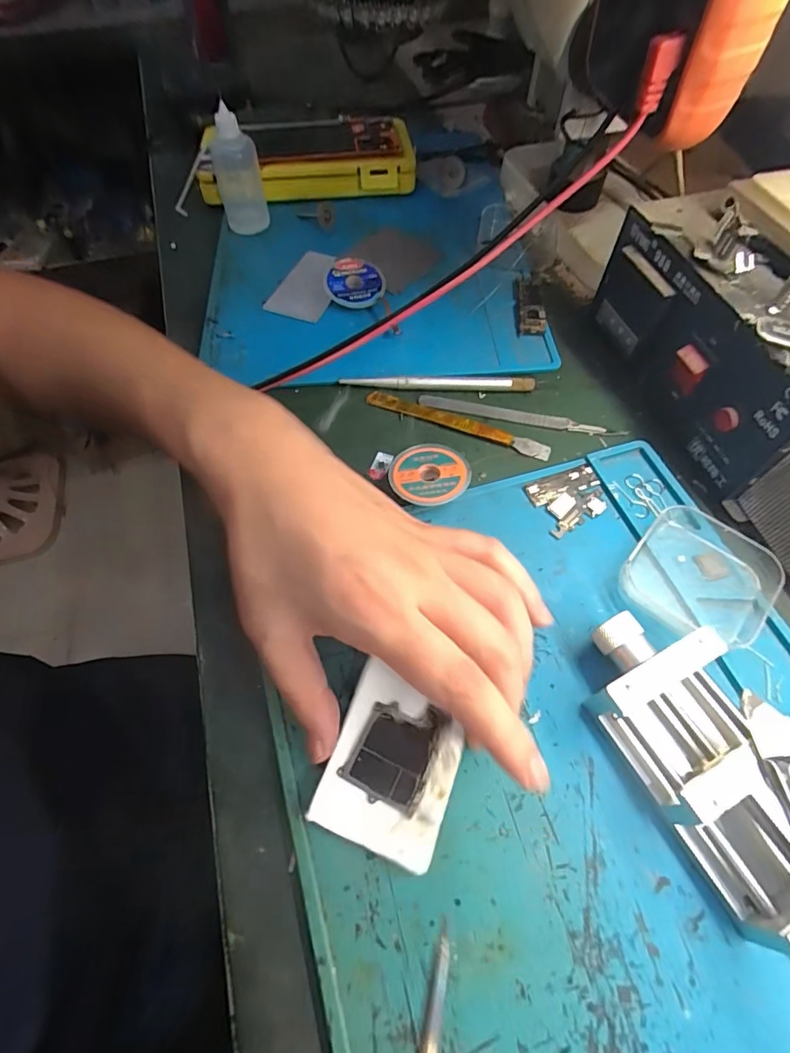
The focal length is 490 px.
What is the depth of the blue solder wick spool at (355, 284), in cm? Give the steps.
Opposite edges: (325, 283), (385, 283)
Actual size across the line of sight ≈ 4.5 cm
Size in the image = 385 - 325 = 60 px
Depth = focal length · actual size / size in the image = 490 · 4.5 / 60 = 36.8 cm
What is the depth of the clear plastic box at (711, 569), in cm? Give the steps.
Opposite edges: (638, 542), (767, 618)
Actual size across the line of sight ≈ 7.6 cm
Size in the image = √((767 - 638)² + (618 - 542)²) = 150 px
Depth = focal length · actual size / size in the image = 490 · 7.6 / 150 = 24.8 cm
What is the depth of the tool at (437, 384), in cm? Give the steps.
Opposite edges: (339, 384), (536, 384)
Actual size across the line of sight ≈ 13.0 cm
Size in the image = 536 - 339 = 197 px
Depth = focal length · actual size / size in the image = 490 · 13.0 / 197 = 32.3 cm
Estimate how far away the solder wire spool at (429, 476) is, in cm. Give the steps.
Opposite edges: (386, 476), (470, 476)
Actual size across the line of sight ≈ 4.8 cm
Size in the image = 470 - 386 = 84 px
Depth = focal length · actual size / size in the image = 490 · 4.8 / 84 = 28.0 cm
